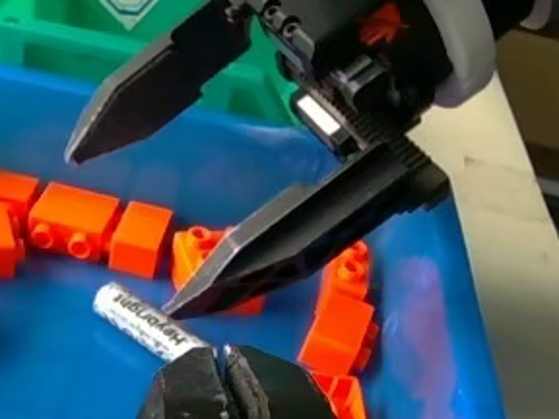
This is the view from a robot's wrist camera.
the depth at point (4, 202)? 28.6 centimetres
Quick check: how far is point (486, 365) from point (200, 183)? 14.2 centimetres
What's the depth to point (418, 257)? 26.7 centimetres
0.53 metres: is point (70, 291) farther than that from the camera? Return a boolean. False
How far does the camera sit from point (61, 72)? 30.6 centimetres
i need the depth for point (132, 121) 27.0 centimetres
